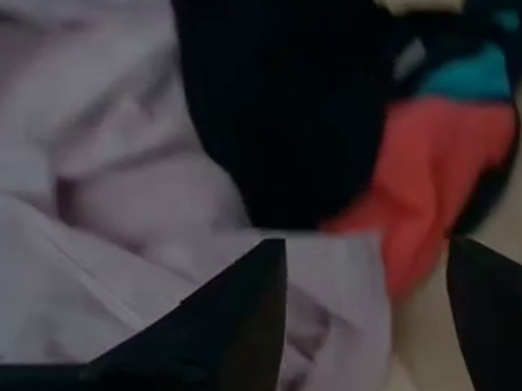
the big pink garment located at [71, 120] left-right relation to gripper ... left
